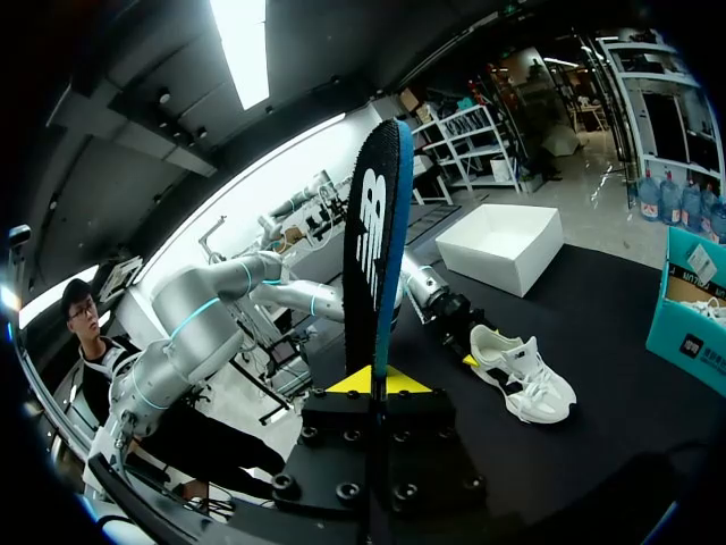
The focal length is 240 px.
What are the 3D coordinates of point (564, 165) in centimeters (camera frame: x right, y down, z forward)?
(323.9, -200.8, 289.3)

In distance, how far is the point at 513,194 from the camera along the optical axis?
9.875 ft

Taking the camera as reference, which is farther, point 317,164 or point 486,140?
point 317,164

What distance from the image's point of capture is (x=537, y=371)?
0.35 meters

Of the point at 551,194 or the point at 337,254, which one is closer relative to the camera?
the point at 337,254

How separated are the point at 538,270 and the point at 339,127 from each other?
4.75 metres

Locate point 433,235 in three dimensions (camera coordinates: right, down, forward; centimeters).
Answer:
(32.5, -26.5, 139.8)

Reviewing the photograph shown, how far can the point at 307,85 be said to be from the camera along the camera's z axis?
10.801 ft

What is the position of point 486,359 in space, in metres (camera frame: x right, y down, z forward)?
(0.218, 0.164, 0.438)

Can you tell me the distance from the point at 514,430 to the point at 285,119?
519.9 cm

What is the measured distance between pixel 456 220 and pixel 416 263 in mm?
924

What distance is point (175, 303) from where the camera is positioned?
26.8cm

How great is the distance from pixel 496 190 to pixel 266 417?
4418 millimetres

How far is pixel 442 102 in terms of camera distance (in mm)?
2900

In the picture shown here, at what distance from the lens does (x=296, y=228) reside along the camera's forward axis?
4.11 m

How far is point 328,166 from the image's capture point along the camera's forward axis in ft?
13.56

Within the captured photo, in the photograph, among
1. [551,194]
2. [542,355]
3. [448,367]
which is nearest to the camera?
[542,355]

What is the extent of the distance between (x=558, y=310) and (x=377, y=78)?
17.738 feet

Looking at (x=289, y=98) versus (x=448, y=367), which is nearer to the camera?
(x=448, y=367)

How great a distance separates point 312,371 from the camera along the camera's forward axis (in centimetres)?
84.9

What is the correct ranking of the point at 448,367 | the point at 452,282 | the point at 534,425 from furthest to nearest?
the point at 452,282 → the point at 448,367 → the point at 534,425

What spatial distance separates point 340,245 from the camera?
6.876ft

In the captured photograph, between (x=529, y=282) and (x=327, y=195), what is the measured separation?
140.5 centimetres
